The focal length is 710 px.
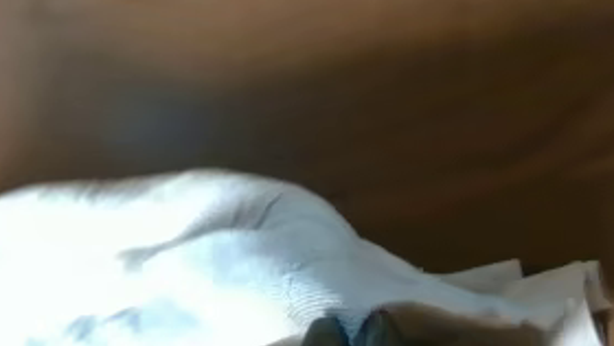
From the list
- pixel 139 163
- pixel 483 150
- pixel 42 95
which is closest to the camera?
pixel 483 150

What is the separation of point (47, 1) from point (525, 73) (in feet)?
1.372

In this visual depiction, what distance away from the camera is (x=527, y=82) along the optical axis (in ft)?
1.079

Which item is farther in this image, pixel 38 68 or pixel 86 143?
pixel 38 68

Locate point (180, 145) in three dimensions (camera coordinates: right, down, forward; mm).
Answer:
(-79, -18, 457)

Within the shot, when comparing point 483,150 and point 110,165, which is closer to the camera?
point 483,150

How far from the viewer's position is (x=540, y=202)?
31.4 cm

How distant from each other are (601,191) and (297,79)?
18.4 centimetres

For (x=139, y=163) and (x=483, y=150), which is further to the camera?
(x=139, y=163)

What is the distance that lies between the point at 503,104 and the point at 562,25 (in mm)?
46

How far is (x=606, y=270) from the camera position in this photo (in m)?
0.293

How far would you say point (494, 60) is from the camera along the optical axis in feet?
1.115

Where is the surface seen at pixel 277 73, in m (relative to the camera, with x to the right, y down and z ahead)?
(-0.017, -0.060, 0.422)

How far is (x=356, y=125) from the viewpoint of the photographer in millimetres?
382

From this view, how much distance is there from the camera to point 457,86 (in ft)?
1.147

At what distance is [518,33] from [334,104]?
0.354 feet

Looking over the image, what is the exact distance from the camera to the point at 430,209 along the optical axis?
346 millimetres

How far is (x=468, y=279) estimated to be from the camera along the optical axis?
0.324 m

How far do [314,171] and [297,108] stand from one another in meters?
0.041

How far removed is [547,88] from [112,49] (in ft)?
1.066

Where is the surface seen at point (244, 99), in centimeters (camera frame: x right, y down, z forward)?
(-3.7, -4.5, 43.3)

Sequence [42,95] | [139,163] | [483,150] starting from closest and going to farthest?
[483,150] < [139,163] < [42,95]

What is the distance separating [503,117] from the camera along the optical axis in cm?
33.2
